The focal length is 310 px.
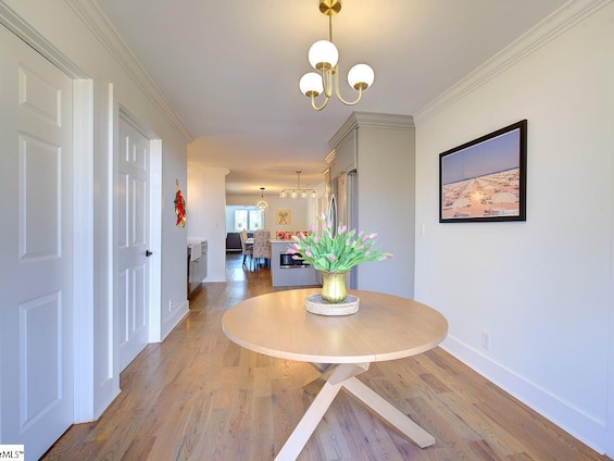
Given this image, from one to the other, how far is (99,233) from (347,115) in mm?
2475

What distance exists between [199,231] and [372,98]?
4.53m

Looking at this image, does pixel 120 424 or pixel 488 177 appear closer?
pixel 120 424

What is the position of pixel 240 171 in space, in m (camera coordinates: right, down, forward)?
(-1.42, -1.28, 6.73)

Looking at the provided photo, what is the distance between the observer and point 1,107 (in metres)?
1.29

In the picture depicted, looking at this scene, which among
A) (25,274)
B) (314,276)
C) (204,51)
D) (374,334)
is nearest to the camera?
(374,334)

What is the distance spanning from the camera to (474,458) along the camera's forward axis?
1.43 m

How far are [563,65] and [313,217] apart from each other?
31.5 feet

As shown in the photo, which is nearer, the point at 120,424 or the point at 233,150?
the point at 120,424

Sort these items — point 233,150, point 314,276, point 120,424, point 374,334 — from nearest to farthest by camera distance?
point 374,334 < point 120,424 < point 233,150 < point 314,276

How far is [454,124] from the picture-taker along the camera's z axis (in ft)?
8.52

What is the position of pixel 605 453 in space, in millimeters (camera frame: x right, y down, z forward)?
(1442, 1077, 1415)

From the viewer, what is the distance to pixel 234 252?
41.9 feet

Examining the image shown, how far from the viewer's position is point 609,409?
1.41 metres

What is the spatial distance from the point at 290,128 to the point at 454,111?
1844mm

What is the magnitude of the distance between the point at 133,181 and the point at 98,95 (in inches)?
32.5

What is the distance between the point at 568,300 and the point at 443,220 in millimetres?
1202

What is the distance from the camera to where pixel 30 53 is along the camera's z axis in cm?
145

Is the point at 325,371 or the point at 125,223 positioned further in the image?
the point at 125,223

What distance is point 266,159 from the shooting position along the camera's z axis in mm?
5467

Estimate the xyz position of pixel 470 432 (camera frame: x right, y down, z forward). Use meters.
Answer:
(0.88, 1.08, 1.61)

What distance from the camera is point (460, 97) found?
2.51 metres

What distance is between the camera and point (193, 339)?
10.2 feet
